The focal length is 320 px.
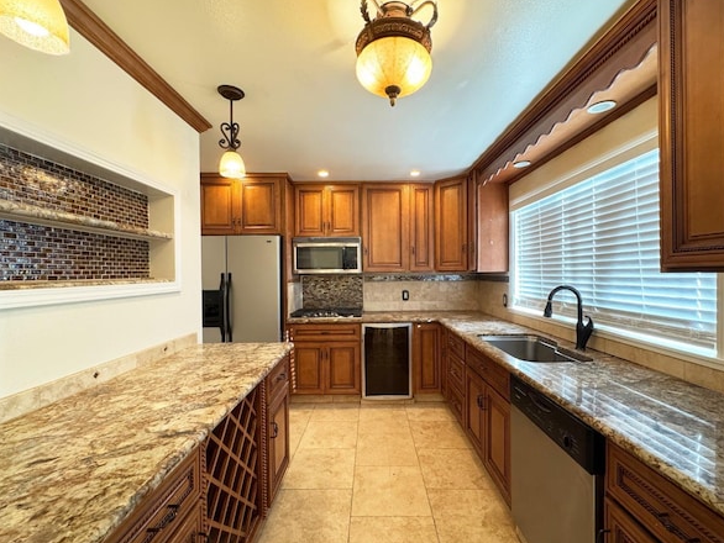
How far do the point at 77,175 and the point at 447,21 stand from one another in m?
1.78

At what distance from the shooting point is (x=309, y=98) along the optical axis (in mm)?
1956

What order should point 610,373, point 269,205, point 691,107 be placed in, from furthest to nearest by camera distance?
1. point 269,205
2. point 610,373
3. point 691,107

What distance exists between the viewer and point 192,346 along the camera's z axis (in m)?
2.13

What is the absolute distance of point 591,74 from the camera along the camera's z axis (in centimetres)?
154

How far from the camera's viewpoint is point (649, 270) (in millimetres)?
1619

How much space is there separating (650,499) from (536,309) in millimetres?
2048

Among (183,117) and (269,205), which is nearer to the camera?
(183,117)

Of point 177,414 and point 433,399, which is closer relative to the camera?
point 177,414

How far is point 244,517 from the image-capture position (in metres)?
1.52

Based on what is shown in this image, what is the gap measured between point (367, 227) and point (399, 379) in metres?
1.73

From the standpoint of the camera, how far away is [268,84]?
71.7 inches

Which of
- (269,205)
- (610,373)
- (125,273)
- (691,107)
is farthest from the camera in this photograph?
(269,205)

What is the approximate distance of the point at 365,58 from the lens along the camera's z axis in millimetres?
1161

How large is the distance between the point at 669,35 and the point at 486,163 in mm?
1969

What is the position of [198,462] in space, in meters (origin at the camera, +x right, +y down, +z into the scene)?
(-0.55, 0.64, 1.08)

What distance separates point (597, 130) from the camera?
1.91 metres

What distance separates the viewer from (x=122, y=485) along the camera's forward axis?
28.8 inches

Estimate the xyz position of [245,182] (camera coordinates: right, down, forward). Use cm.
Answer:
(-122, -94, 344)

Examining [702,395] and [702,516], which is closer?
[702,516]

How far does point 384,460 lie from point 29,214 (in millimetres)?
2421

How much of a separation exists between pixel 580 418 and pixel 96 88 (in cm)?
242

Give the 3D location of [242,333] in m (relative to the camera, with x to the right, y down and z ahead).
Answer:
(-1.18, 0.63, 3.23)
